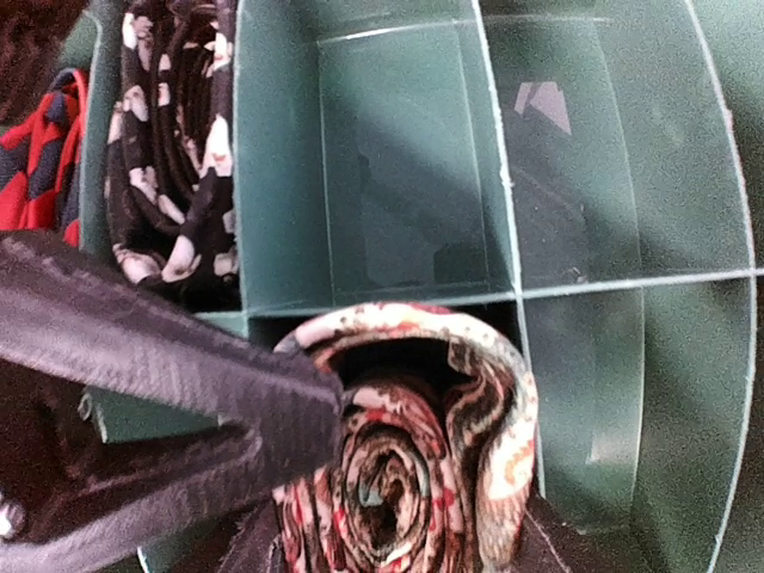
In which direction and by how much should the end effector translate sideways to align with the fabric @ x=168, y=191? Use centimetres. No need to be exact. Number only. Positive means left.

6

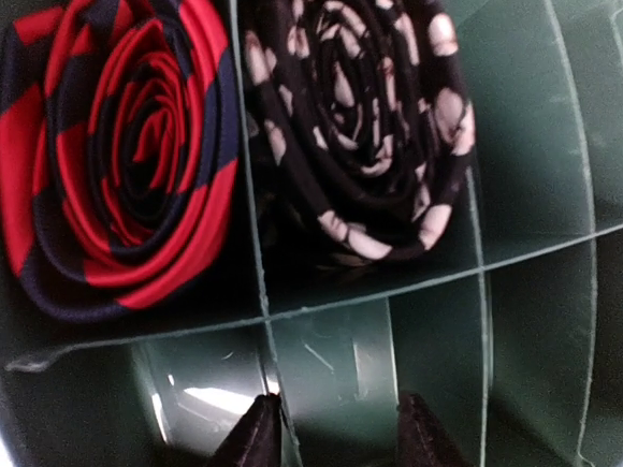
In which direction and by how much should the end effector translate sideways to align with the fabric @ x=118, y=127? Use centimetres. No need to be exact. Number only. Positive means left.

6

